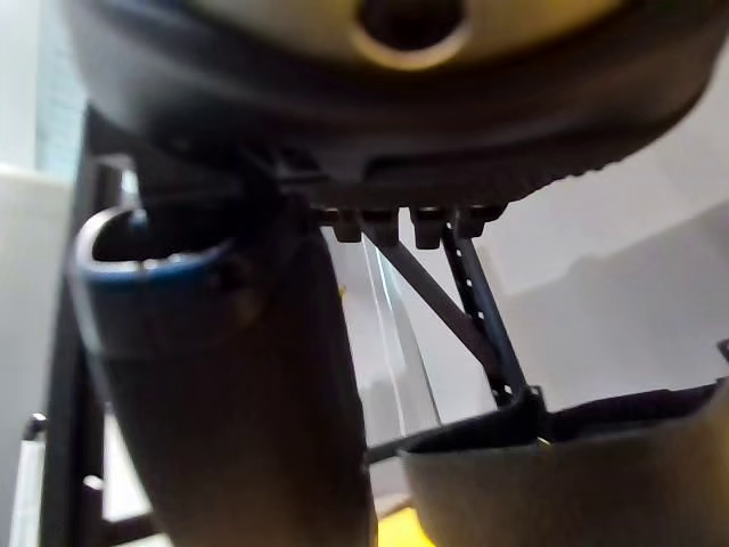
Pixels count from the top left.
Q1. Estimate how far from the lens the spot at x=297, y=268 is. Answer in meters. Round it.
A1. Approximately 0.06 m.

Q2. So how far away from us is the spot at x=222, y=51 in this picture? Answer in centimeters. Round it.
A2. Approximately 4 cm.

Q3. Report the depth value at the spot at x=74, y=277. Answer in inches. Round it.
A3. Approximately 2 in.

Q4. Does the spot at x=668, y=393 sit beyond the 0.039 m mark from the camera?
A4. Yes.

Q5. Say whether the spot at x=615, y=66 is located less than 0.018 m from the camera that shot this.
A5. No.

